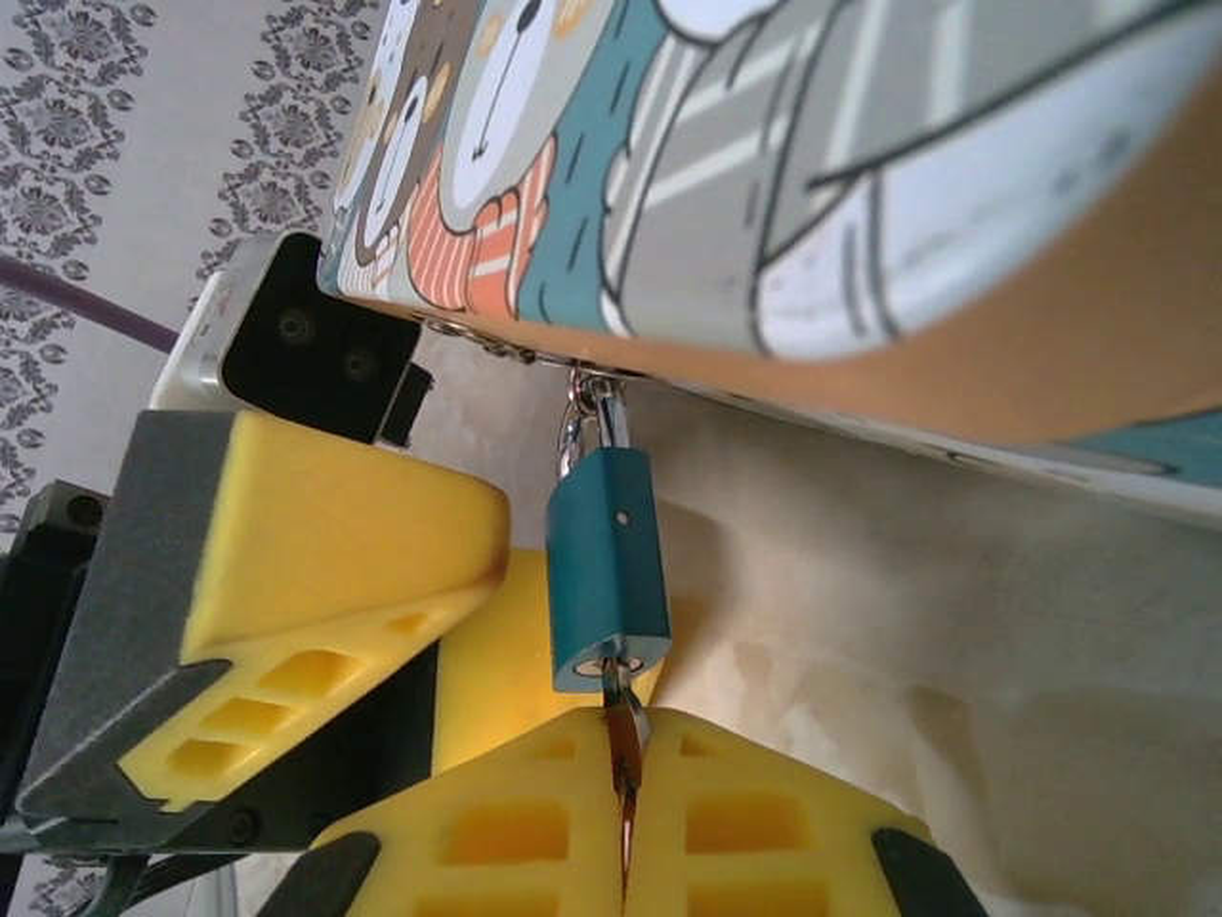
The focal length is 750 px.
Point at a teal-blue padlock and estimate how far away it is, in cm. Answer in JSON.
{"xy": [604, 549], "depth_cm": 8.9}
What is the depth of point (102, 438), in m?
0.53
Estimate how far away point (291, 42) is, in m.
0.56
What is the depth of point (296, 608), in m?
0.09
